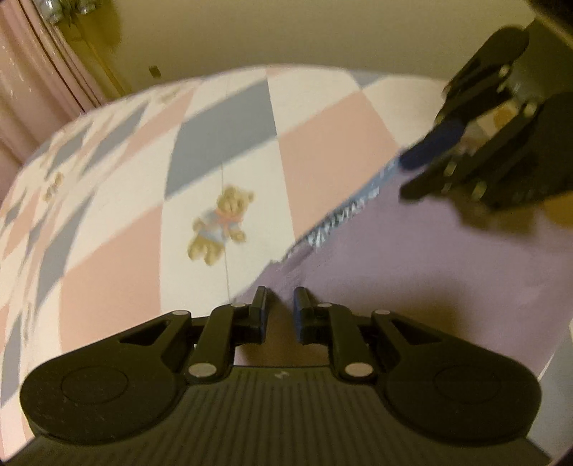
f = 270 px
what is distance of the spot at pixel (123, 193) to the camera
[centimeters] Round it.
26 cm
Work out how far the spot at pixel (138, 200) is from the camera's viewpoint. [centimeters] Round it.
25 cm
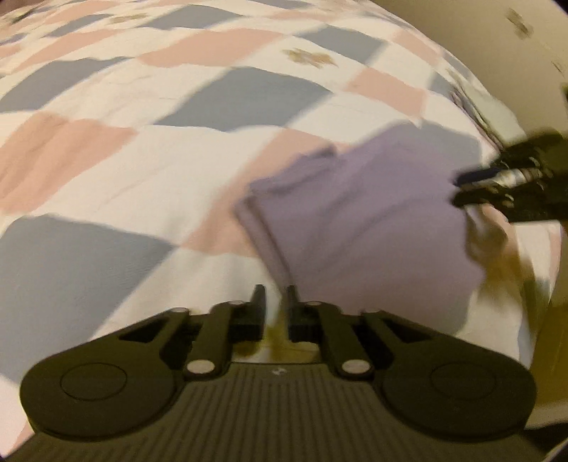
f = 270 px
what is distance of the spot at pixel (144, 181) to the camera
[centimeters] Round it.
18 cm
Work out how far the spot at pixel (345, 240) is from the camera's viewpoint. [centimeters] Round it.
18 cm
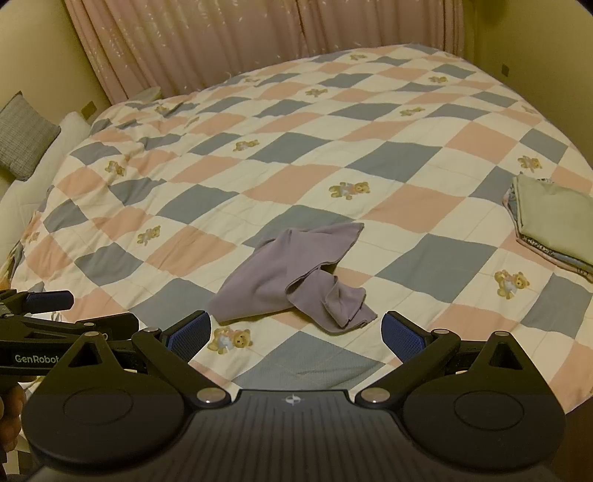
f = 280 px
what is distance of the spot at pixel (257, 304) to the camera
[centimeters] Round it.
42 cm
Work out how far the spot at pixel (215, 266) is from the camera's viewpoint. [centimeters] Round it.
52 cm
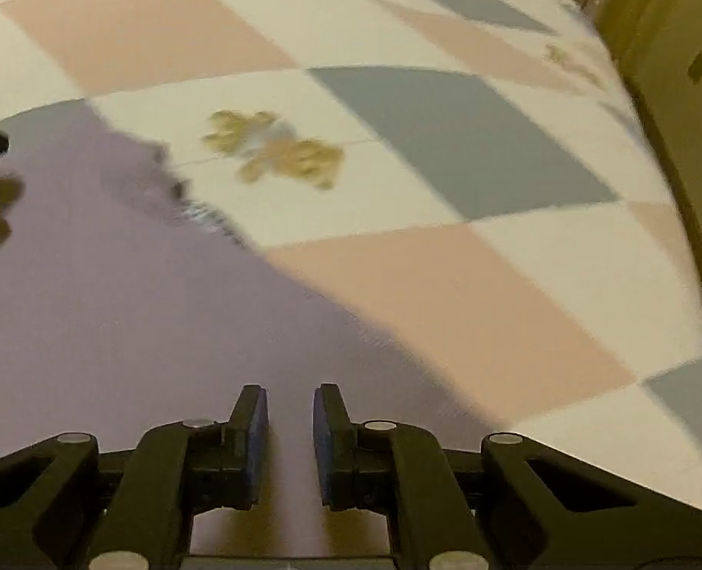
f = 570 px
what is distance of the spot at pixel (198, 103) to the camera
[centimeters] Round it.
33 cm
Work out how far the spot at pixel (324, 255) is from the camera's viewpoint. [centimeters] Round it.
31 cm
